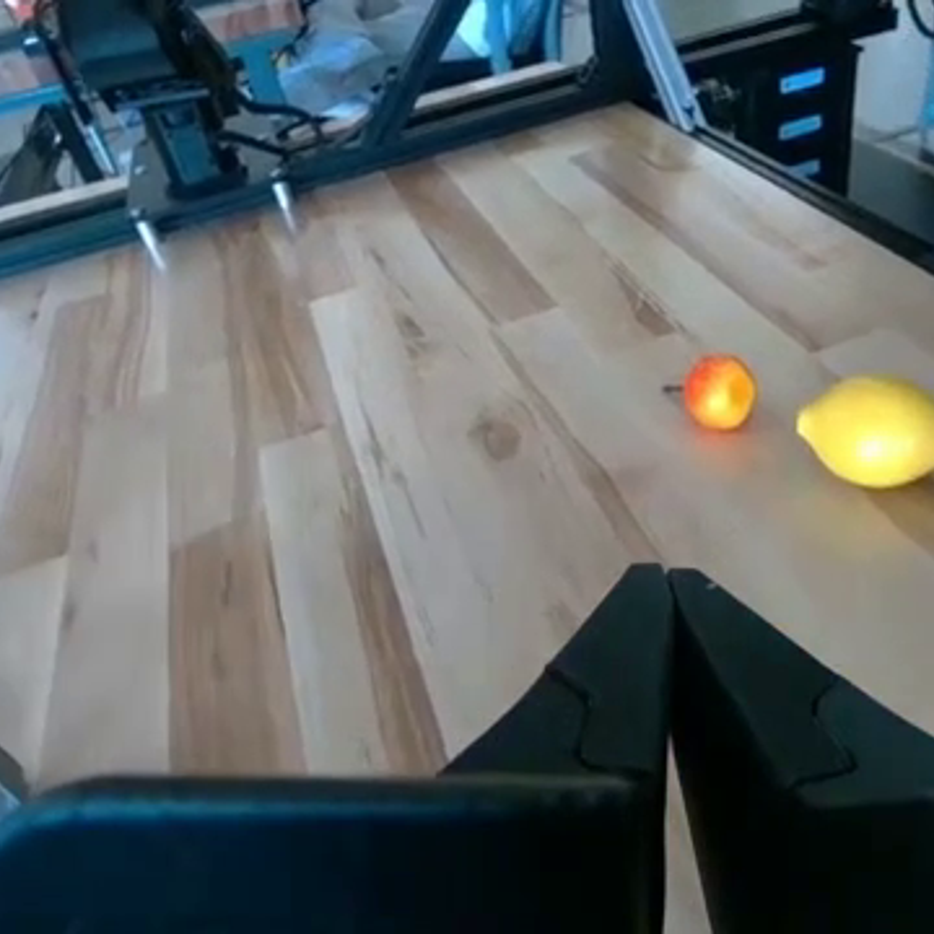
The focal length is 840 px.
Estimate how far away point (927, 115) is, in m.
2.763
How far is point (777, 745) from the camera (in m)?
0.063
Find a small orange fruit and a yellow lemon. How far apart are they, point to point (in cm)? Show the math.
Small orange fruit: at (722, 380), depth ≈ 36.4 cm
Yellow lemon: at (878, 429), depth ≈ 31.5 cm
Offset in the image plane ≈ 5.6 cm
Depth offset = 36.4 − 31.5 = 4.9 cm
Distance = √(offset in the image plane² + depth offset²) = √(5.6² + 4.9²) = 7.4 cm
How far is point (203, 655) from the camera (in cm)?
32.0
